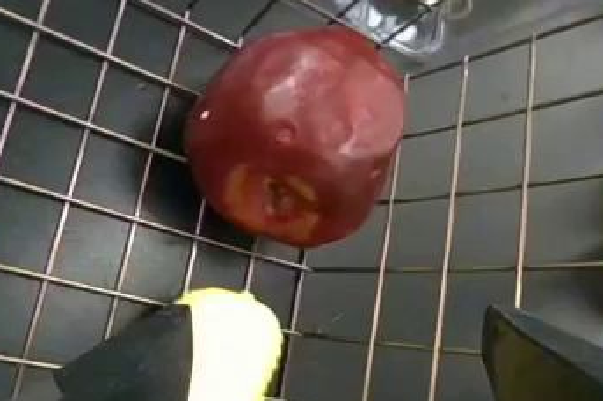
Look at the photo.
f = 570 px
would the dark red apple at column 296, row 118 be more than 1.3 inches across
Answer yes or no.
yes
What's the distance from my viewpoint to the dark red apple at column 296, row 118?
It's 7 inches away.
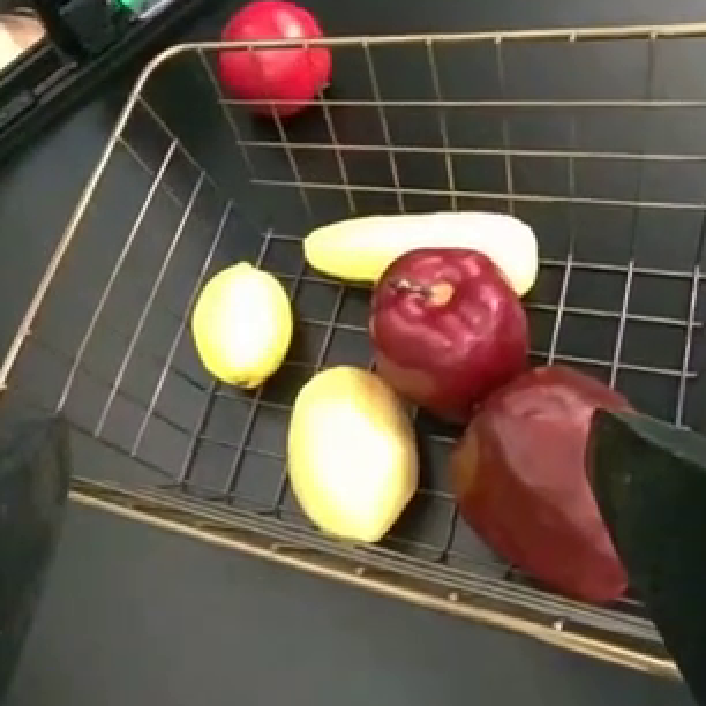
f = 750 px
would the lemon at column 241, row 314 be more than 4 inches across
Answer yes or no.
no
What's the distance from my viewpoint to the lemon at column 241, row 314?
It's 15 inches away.
